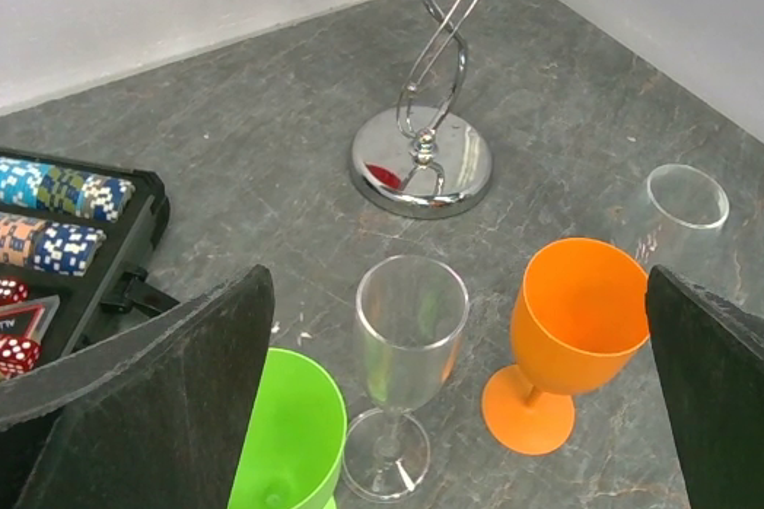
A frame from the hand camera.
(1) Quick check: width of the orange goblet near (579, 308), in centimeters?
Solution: About 6.8 cm.
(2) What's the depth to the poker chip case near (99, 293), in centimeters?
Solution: Its depth is about 44.3 cm.
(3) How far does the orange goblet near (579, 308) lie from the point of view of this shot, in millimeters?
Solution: 428 mm from the camera.
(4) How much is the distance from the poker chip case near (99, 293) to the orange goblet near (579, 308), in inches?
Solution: Roughly 13.3 in in a straight line.
